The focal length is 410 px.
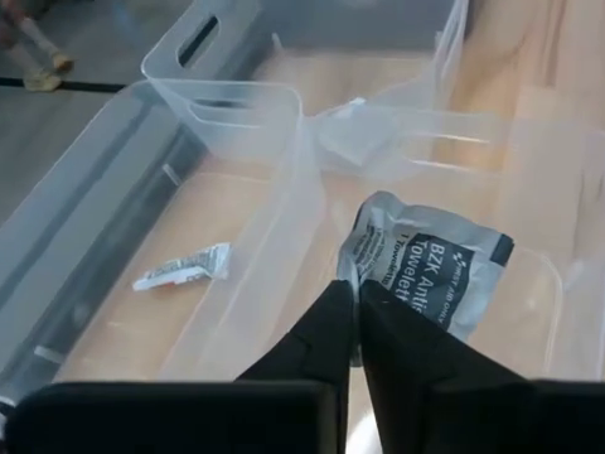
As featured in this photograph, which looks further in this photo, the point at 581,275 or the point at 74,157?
the point at 74,157

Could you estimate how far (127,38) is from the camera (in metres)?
2.411

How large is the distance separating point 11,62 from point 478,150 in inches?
129.11

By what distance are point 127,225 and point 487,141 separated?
254mm

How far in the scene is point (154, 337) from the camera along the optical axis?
0.833ft

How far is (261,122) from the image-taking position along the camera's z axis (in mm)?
259

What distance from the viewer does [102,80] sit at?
2.209 meters

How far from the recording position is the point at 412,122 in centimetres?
20.1

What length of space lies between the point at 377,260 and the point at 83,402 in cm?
8.2

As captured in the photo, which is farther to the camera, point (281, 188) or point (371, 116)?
point (281, 188)

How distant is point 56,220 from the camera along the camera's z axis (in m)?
0.251

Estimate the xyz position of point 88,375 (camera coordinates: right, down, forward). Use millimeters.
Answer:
(-130, 91, 252)

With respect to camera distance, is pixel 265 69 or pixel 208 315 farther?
pixel 265 69

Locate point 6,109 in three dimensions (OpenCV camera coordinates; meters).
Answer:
(-1.672, -0.667, 2.364)

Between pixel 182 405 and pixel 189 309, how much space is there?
0.765ft

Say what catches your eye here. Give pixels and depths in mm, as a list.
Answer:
- grey packet (424,260): 107 mm

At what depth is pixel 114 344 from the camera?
0.849 ft

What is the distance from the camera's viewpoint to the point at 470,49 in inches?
12.42
